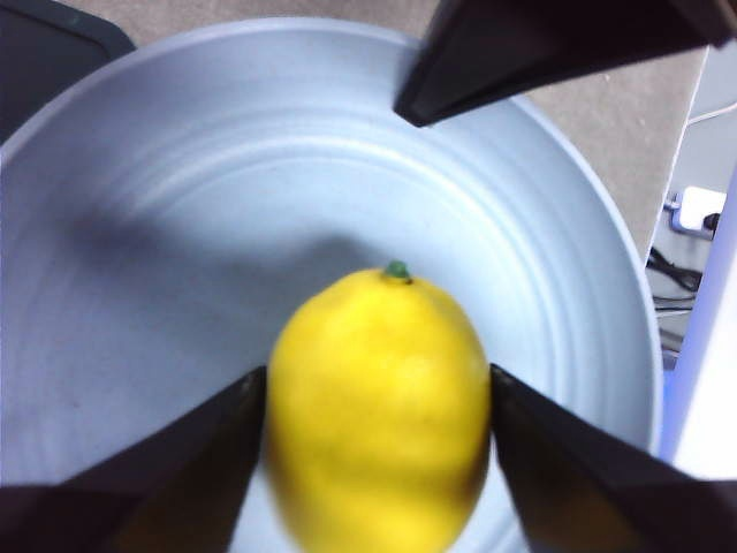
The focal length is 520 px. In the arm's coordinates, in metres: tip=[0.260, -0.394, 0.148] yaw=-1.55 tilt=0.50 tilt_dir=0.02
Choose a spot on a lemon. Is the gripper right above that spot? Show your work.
Lemon: at (380, 400)
Where the gripper would land: (376, 382)
Error right in the image ≈ 0.000 m
Error up in the image ≈ -0.002 m
Image right, in the arm's axes = (cos(yaw), sin(yaw)) = (cos(-1.55), sin(-1.55)) = (0.021, -1.000)
Image up, in the arm's axes = (-sin(yaw), cos(yaw)) = (1.000, 0.021)
Move = error right * image right + error up * image up = 0.000 * (0.021, -1.000) + (-0.002) * (1.000, 0.021) = (-0.002, 0.000) m
Target = tip + move = (0.260, -0.394) + (-0.002, 0.000) = (0.258, -0.394) m
Length of the move = sqrt((-0.002)^2 + 0.000^2) = 0.002 m
Lined up (within 0.02 m)? 0.002 < 0.02, so yes
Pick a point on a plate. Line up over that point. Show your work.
Plate: at (232, 167)
Where the gripper would land: (376, 382)
Error right in the image ≈ -0.051 m
Error up in the image ≈ 0.072 m
Image right, in the arm's axes = (cos(yaw), sin(yaw)) = (cos(-1.55), sin(-1.55)) = (0.021, -1.000)
Image up, in the arm's axes = (-sin(yaw), cos(yaw)) = (1.000, 0.021)
Move = error right * image right + error up * image up = -0.051 * (0.021, -1.000) + 0.072 * (1.000, 0.021) = (0.071, 0.053) m
Target = tip + move = (0.260, -0.394) + (0.071, 0.053) = (0.331, -0.341) m
Length of the move = sqrt(0.071^2 + 0.053^2) = 0.089 m
Already lined up (within 0.02 m)? 0.089 >= 0.02, so no
